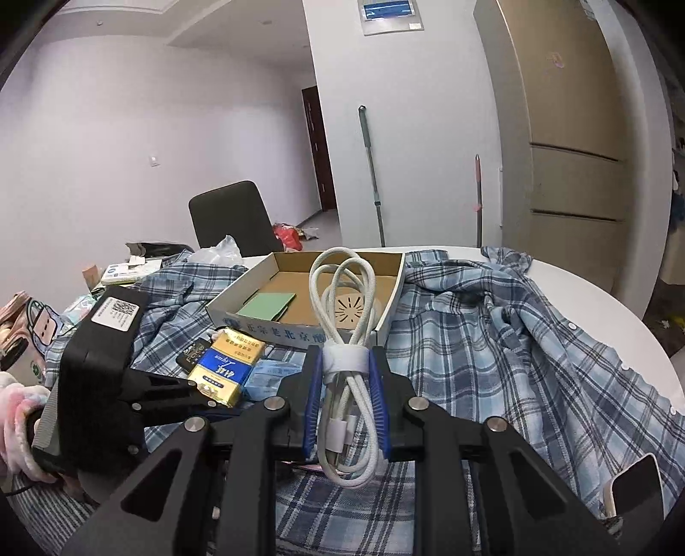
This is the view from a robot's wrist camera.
Q1. How distant is the point at 393,146 from the point at 246,110 (feet)?
A1. Estimated: 6.9 ft.

Q2. How distant is the point at 171,220 from the point at 238,226 (feet)?
A2. Estimated: 3.3 ft.

Q3. How distant is the point at 302,507 from the point at 251,133 (feet)?
A3. Estimated: 10.4 ft.

Q4. Distance of the point at 302,507 from camera < 0.7 ft?
A4. yes

Q5. What margin of depth does the point at 251,133 have over the point at 171,220 (feet)?
A5. It's 2.6 ft farther away.

Q6. Is the point at 238,226 in excess of 8.4 ft from the lens?
A6. no

